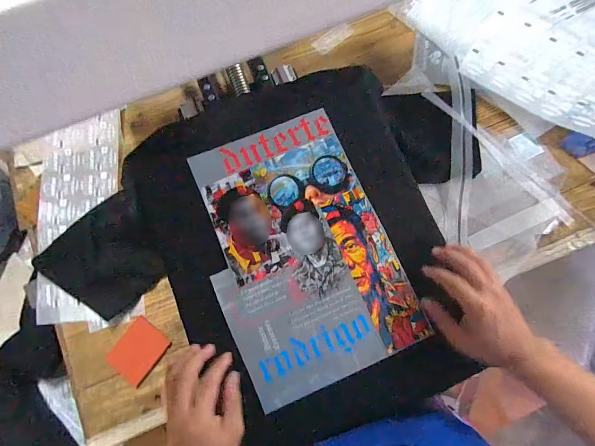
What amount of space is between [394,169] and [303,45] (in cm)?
38.9

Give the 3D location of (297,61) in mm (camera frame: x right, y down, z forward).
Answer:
(0, -341, 698)

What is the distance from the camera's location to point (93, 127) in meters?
0.658

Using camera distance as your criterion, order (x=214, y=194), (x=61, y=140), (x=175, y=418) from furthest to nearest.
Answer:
1. (x=61, y=140)
2. (x=214, y=194)
3. (x=175, y=418)

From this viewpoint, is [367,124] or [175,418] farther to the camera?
[367,124]

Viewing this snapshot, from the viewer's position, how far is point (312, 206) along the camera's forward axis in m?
0.505

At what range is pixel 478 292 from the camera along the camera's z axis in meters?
0.408

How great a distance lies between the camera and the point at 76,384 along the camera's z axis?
0.592 m

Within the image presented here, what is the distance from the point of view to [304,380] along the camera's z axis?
1.487 ft

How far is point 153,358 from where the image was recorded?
23.53 inches

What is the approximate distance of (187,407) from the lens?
1.250 feet

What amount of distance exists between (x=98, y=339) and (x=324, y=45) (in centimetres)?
75.4

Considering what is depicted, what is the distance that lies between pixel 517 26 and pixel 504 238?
0.384 m

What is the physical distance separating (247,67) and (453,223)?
49.2 cm

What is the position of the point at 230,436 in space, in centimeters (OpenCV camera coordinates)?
(-8.0, 25.5, 39.6)

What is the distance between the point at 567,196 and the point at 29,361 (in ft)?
3.625

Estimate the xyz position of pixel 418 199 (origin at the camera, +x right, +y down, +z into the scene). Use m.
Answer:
(0.186, -0.037, 0.512)

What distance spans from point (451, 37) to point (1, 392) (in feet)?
3.400

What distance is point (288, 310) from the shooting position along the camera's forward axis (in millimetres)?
474

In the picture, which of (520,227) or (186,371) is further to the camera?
(520,227)

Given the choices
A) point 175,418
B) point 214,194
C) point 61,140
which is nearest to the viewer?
point 175,418

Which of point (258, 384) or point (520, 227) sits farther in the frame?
point (520, 227)

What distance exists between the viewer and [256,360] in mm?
460
